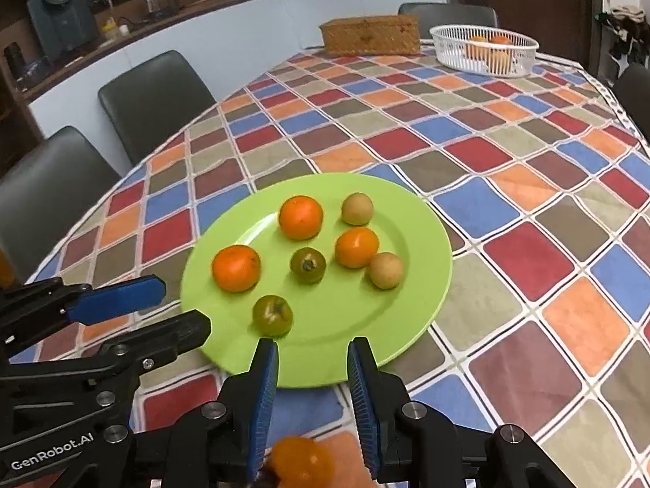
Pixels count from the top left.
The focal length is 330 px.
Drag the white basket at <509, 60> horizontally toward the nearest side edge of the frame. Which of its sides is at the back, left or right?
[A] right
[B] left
[B]
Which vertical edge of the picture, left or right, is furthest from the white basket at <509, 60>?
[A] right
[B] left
[B]
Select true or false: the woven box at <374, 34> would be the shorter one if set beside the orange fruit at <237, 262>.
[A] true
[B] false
[B]
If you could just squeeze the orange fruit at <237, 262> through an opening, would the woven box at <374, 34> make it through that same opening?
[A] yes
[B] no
[B]
